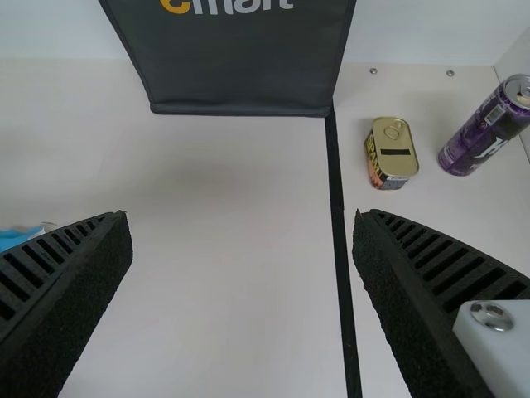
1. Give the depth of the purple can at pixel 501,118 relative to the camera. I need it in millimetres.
Approximately 379 millimeters
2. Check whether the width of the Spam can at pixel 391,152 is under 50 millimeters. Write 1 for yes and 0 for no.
0
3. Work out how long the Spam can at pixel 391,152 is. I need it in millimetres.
Approximately 109 millimeters
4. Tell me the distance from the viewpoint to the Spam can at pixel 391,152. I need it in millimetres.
Approximately 464 millimeters
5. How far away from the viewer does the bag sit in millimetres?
Approximately 448 millimeters
